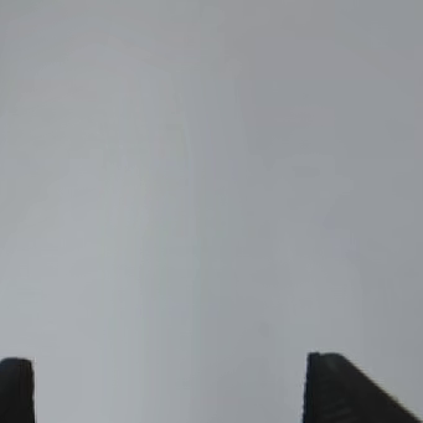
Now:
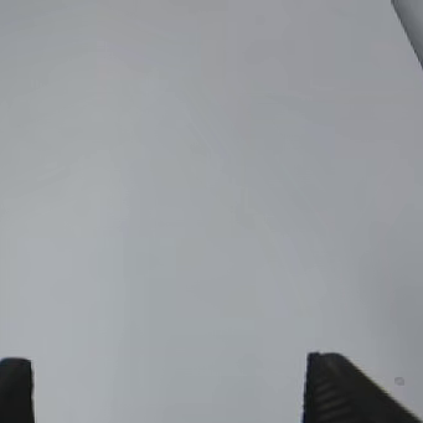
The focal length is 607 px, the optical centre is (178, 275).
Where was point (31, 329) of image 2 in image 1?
[72, 350]
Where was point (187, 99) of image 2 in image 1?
[214, 96]
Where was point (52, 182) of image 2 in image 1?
[85, 196]
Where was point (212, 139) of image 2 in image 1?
[237, 144]
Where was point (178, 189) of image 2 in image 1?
[202, 202]
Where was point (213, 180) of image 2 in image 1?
[237, 192]
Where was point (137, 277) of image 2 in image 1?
[164, 298]
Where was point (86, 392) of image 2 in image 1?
[120, 411]
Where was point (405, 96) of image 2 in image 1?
out of view
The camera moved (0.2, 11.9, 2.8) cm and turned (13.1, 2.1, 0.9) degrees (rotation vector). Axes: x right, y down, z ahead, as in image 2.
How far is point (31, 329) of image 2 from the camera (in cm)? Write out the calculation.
Same point in image 1: (72, 350)
Lens distortion: small
With the camera's turn undone = (72, 350) rotated by (-13.1, -2.1, -0.9) degrees = (44, 501)
Parallax in y = 501 - 329 = 172 px
Pixels from centre = 501 - 275 = 226 px
Depth = (focal length * move down - pixels from centre * move ahead) / parallax = (607 * 11.9 - 226 * 2.8) / 172 = (7223.3 - 632.8) / 172 = 6590.5 / 172 = 38.3 cm
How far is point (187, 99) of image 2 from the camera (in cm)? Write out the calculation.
Same point in image 1: (214, 96)
Lens distortion: small
With the camera's turn undone = (214, 96) rotated by (-13.1, -2.1, -0.9) degrees = (189, 239)
Parallax in y = 239 - 99 = 140 px
Pixels from centre = 239 - 275 = -36 px
Depth = (focal length * move down - pixels from centre * move ahead) / parallax = (607 * 11.9 - (-36) * 2.8) / 140 = (7223.3 - (-100.8)) / 140 = 7324.1 / 140 = 52.3 cm
